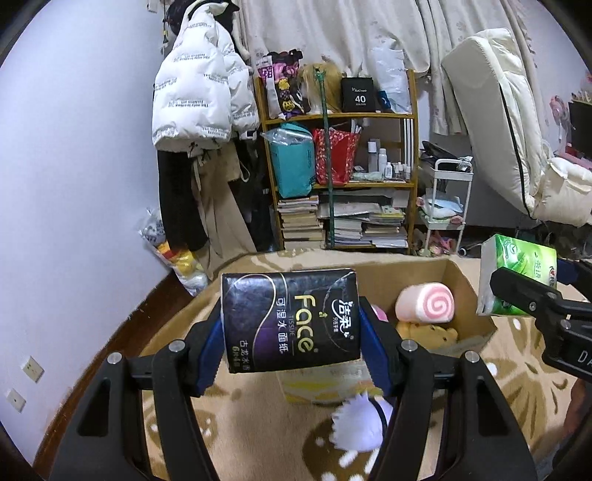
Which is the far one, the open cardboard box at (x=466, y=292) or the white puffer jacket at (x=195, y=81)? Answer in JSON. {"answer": "white puffer jacket"}
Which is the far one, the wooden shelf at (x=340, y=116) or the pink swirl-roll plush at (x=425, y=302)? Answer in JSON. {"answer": "wooden shelf"}
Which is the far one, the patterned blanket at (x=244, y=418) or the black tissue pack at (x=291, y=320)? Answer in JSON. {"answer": "patterned blanket"}
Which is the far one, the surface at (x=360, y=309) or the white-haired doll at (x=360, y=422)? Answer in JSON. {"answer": "white-haired doll at (x=360, y=422)"}
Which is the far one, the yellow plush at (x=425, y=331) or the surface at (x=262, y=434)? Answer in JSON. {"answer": "yellow plush at (x=425, y=331)"}
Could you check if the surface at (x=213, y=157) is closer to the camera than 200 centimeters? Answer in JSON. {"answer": true}
